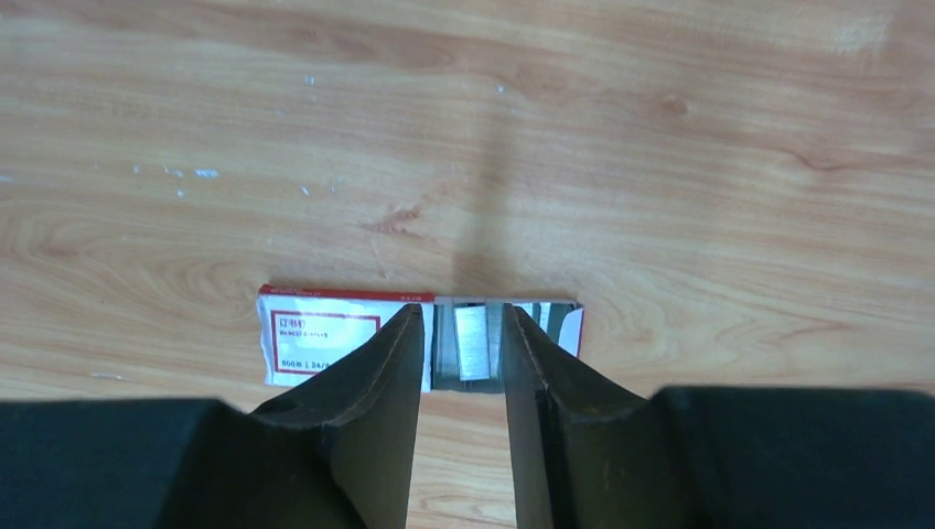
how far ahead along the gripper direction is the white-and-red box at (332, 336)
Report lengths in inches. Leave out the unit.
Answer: 0.5
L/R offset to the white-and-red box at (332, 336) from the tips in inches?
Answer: 2.0 left
